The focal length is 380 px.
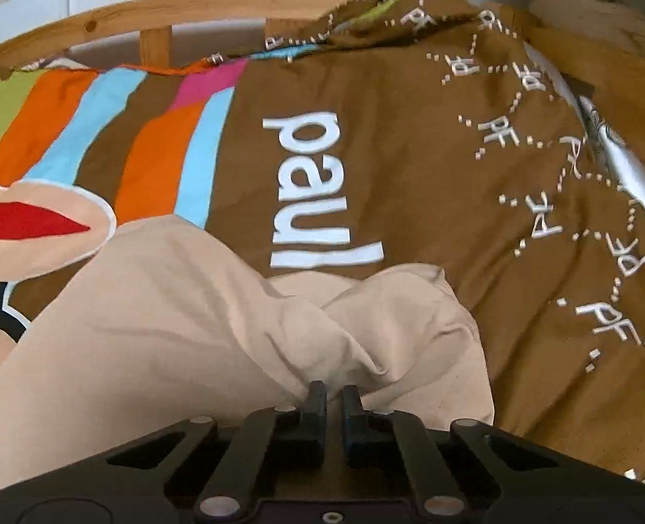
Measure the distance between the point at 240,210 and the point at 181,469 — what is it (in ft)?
0.776

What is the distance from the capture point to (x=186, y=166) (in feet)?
1.009

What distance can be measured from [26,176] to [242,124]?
0.255 meters

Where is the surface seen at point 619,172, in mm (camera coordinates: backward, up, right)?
(-242, 84, 247)

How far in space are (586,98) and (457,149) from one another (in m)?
0.220

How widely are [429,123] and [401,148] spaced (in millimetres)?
37

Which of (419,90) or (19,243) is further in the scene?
(419,90)

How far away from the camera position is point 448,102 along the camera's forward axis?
303mm

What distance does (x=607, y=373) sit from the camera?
0.123 m

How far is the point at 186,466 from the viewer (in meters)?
0.067

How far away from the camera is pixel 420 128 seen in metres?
0.298

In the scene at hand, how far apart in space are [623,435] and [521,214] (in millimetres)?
153

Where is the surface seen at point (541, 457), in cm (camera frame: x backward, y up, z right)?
(-6.4, -4.1, 4.8)

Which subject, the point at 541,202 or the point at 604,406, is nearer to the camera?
the point at 604,406

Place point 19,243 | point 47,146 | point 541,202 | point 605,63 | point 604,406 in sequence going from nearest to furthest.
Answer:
point 604,406 < point 541,202 < point 19,243 < point 605,63 < point 47,146

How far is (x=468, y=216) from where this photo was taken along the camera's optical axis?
0.232 meters

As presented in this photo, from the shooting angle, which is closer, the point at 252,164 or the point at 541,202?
the point at 541,202

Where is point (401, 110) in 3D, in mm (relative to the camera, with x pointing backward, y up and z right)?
(-316, 136, 68)

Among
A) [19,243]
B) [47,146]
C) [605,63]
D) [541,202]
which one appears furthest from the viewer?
[47,146]

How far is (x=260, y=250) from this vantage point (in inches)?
9.87

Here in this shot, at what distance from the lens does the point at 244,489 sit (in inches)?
2.23

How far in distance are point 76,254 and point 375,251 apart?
0.225 meters

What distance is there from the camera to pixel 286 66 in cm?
41.7
